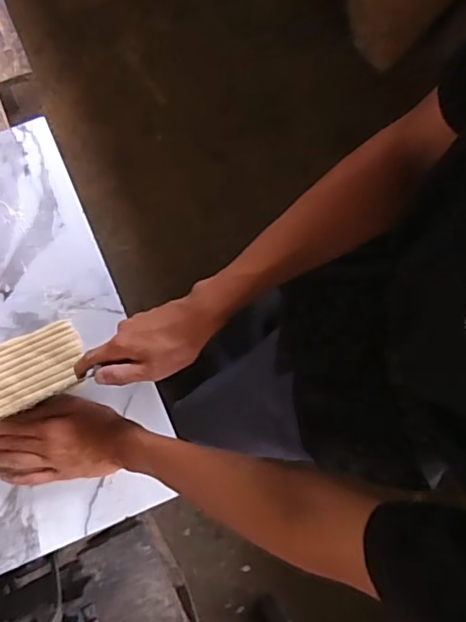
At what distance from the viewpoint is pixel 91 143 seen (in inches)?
60.08

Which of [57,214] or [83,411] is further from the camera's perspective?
[57,214]

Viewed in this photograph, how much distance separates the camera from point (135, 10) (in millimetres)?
1628

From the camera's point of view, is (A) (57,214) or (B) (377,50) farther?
(B) (377,50)

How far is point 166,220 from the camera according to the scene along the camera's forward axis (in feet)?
4.97

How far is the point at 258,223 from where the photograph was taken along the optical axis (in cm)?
155.5

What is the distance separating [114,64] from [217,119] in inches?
14.80

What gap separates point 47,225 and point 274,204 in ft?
3.50

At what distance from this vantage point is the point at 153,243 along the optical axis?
4.825ft

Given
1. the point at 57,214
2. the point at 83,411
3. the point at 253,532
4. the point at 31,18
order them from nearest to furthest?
the point at 253,532, the point at 83,411, the point at 57,214, the point at 31,18

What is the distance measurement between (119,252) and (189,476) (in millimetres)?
1049

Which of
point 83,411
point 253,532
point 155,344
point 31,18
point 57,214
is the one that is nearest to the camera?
point 253,532

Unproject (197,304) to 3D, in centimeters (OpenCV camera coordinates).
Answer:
(-4.0, -0.7, 50.3)

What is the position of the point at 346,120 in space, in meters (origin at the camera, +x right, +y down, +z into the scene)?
(0.321, -0.589, 1.671)

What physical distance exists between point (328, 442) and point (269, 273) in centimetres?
21.3

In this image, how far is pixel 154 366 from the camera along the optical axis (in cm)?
51.0

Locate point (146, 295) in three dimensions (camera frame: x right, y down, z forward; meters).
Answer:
(-0.250, -0.044, 1.398)

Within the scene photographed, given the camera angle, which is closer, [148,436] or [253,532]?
[253,532]

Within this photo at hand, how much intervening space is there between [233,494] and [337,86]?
4.983 feet

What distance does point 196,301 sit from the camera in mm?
507

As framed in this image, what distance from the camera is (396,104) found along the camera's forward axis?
5.479 ft

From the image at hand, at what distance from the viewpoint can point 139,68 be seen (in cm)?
155.2

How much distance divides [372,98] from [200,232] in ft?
2.22
